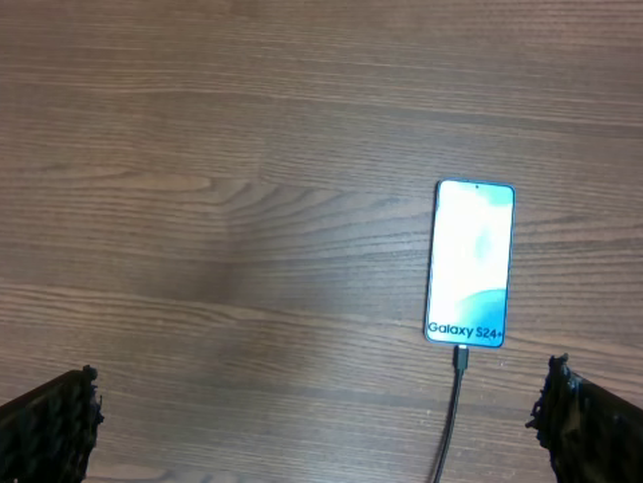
### fingertips—the phone near <474, 203> distance? Report lengths in cm. Tell me briefly.
37.3 centimetres.

